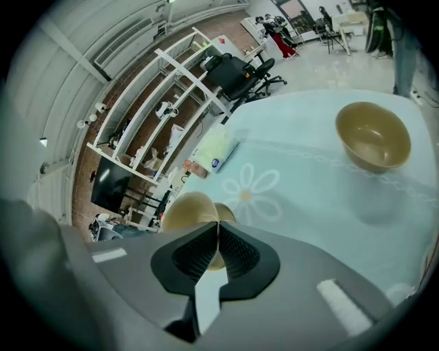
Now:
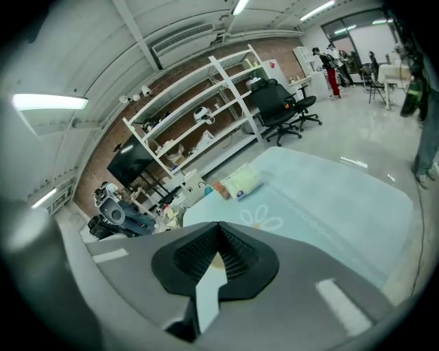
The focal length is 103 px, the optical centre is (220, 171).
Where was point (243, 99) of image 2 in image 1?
[202, 81]
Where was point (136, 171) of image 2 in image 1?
[120, 192]
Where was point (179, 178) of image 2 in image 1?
[164, 183]
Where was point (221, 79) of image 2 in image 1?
[173, 68]
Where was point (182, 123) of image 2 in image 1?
[147, 125]
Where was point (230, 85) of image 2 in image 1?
[184, 71]
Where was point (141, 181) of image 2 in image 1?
[129, 200]
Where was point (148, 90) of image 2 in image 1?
[102, 106]
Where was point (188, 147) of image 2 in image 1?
[161, 148]
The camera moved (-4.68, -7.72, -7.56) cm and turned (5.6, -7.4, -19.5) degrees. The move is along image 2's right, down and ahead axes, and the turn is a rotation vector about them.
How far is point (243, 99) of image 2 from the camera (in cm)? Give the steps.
In image 1: (202, 81)
Lens distortion: too large to triangulate
Depth by eye ~ 226.7 cm
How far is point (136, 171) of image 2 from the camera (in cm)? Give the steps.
In image 1: (120, 192)
Lens distortion: too large to triangulate
Depth by eye ~ 191.5 cm
